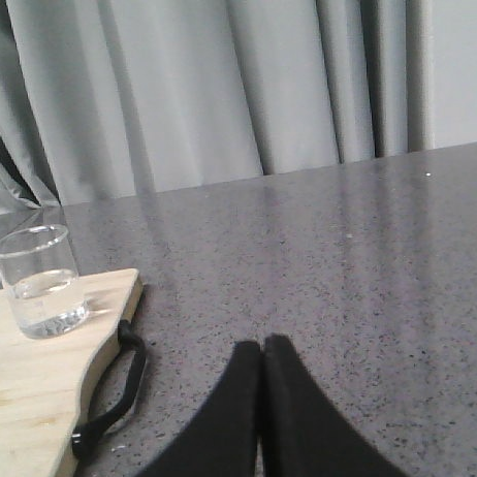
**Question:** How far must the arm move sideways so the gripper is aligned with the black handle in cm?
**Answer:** left 8.5

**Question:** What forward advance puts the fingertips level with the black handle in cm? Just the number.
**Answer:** 9.3

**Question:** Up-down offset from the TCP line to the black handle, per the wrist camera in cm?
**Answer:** down 10.1

